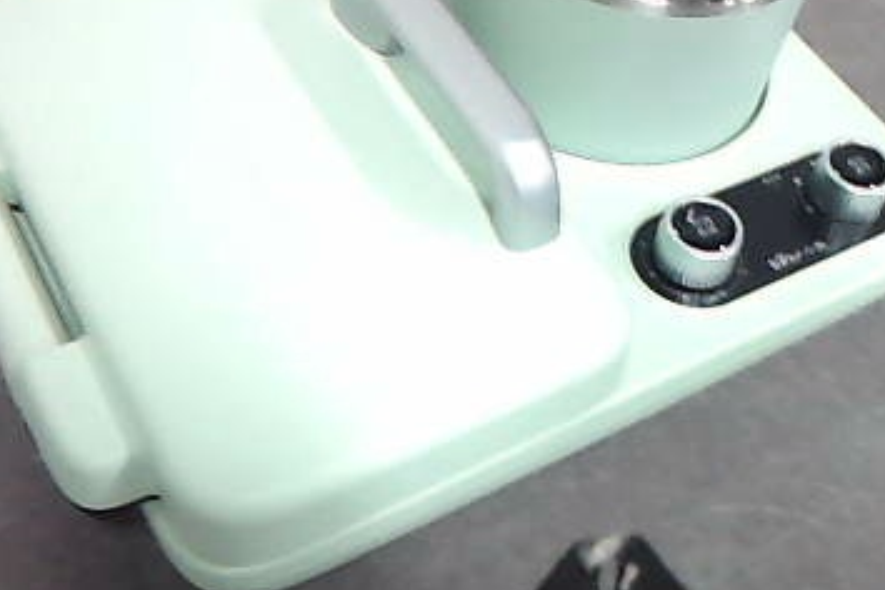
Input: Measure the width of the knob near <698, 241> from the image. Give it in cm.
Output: 3.4 cm, roughly.
